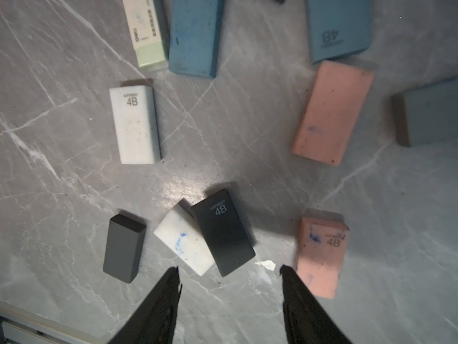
Prompt: Q: Based on the wrist camera image, which vertical direction must the end effector shift to point directly at the grey eraser seen at (455,113)?
Response: up

Prompt: The blue-stained white eraser seen at (184,242) sits on which side of the fingers, left or right?
Response: left

Prompt: Left or right of the claw is the grey eraser seen at (455,113)?
Response: right

Prompt: Along the gripper's pointing direction, would the grey eraser seen at (455,113) lie beyond a 5 cm advance? True or false?
Response: false

Prompt: If the end effector travels 6 cm straight along where it's pointed, does it stop short of the blue-stained white eraser seen at (184,242)? True or false?
Response: false

